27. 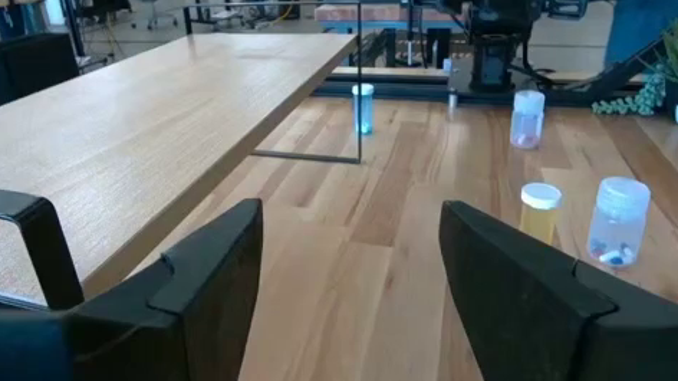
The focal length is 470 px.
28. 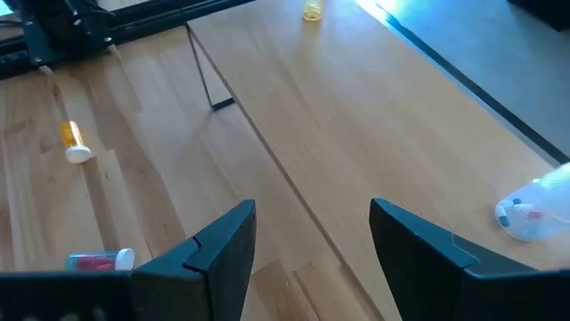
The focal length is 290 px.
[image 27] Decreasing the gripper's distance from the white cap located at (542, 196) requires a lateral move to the right.
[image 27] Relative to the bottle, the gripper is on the left.
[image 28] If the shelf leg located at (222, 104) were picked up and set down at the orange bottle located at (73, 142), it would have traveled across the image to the left.
